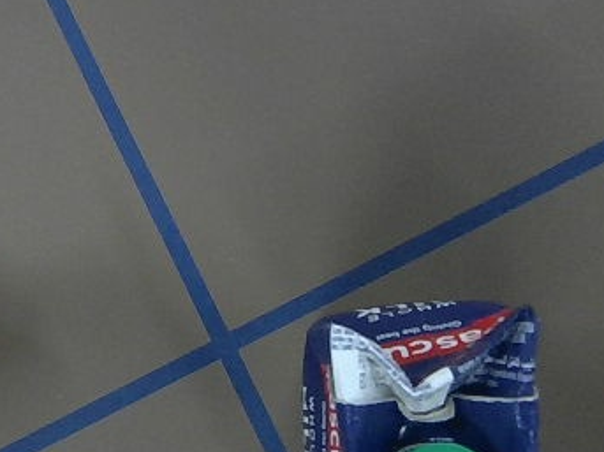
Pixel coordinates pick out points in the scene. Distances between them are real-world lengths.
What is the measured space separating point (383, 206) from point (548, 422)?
0.422 feet

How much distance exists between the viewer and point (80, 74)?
0.444 m

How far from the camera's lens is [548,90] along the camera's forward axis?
431 mm

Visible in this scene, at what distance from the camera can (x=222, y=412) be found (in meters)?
0.413

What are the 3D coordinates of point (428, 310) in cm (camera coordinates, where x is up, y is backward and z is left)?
(-2.8, -27.8, -4.1)

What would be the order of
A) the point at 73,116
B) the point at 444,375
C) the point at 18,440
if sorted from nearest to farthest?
the point at 444,375 → the point at 18,440 → the point at 73,116

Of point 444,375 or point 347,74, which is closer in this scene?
point 444,375

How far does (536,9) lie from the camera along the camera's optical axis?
0.438 metres

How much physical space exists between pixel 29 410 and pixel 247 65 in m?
0.216

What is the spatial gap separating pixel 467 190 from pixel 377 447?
0.224m

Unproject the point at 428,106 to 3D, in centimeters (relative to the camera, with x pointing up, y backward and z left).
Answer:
(6.2, -43.3, -6.5)

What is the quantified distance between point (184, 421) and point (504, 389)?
0.748ft

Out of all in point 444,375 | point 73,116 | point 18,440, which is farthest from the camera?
point 73,116

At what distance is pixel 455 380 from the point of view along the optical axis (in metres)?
0.220

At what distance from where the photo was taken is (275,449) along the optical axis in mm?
409

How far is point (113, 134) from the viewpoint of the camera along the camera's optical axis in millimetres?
438

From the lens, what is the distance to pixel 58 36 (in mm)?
449

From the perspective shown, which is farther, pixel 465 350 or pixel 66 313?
pixel 66 313

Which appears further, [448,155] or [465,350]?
[448,155]

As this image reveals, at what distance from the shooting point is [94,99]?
44.2 centimetres

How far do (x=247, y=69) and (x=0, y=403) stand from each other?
0.220 meters

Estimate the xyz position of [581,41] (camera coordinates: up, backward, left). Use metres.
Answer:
(0.095, -0.435, -0.142)

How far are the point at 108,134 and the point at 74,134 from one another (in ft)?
0.063
